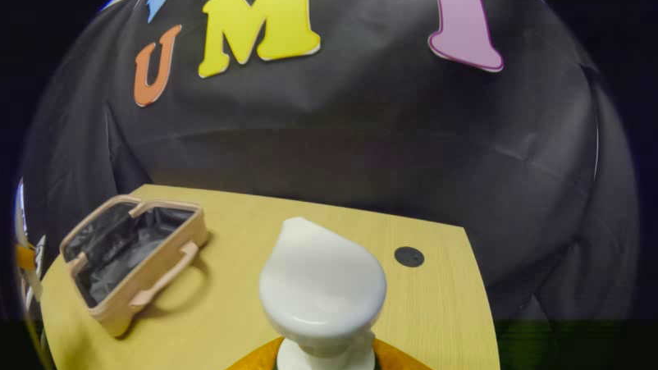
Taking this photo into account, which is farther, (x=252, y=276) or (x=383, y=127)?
(x=383, y=127)

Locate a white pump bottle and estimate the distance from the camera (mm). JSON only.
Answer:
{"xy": [322, 293], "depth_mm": 70}

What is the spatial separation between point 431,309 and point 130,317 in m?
0.45

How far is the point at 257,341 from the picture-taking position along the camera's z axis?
27.0 cm

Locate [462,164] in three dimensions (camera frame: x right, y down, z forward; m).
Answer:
(0.301, -0.070, 0.569)

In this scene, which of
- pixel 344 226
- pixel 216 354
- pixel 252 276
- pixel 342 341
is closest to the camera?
pixel 342 341

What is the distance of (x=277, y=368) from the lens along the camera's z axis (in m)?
0.09

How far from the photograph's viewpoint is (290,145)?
0.63 meters

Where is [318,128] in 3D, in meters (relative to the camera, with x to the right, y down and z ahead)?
(-0.021, -0.148, 0.603)

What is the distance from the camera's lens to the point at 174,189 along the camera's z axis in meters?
0.70

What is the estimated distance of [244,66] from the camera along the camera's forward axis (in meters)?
0.56

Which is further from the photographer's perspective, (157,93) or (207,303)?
(157,93)

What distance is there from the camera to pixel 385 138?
0.58m

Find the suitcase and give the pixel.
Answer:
(136, 260)

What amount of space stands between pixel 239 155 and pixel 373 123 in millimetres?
335

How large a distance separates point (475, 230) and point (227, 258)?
59.2 cm

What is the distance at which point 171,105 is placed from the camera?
0.62 metres

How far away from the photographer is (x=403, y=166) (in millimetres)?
600

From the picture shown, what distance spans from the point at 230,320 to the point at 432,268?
1.109ft
